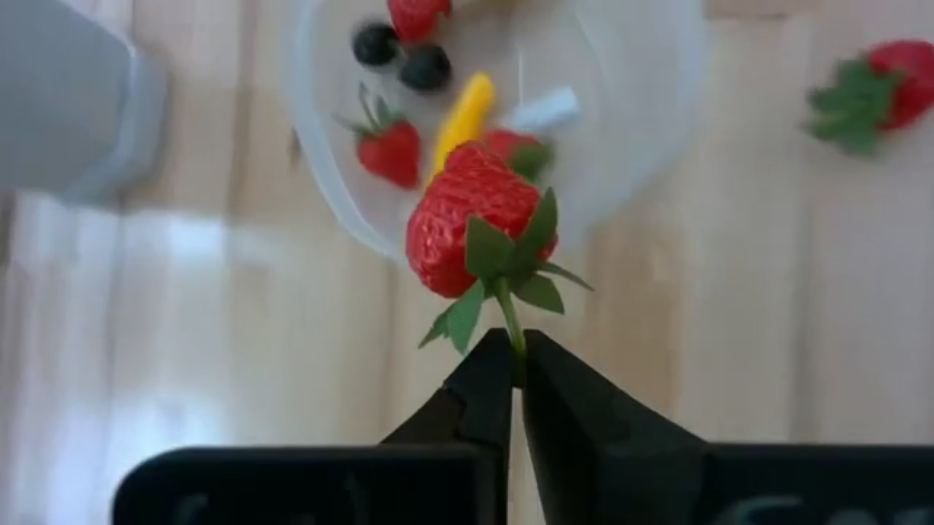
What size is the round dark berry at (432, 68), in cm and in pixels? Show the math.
Real span ≈ 2.6 cm
Edge pixels: (403, 68), (451, 68)
Apparent span = 451 - 403 = 48 px
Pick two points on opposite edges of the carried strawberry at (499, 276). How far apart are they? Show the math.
Real span ≈ 4.7 cm
Edge pixels: (412, 217), (548, 310)
Apparent span = √((548 - 412)² + (310 - 217)²) = 165 px
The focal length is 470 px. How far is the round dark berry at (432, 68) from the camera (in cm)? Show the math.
Distance = focal length · real span / apparent span = 470 · 2.6 / 48 = 25.5 cm
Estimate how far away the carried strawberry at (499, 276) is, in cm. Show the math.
Distance = focal length · real span / apparent span = 470 · 4.7 / 165 = 13.4 cm
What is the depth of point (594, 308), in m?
0.25
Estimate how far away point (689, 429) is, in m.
0.24
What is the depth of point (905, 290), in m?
0.22
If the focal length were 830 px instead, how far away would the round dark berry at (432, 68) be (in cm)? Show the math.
Distance = focal length · real span / apparent span = 830 · 2.6 / 48 = 45.0 cm
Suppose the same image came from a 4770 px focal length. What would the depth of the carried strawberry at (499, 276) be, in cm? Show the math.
Distance = focal length · real span / apparent span = 4770 · 4.7 / 165 = 135.9 cm
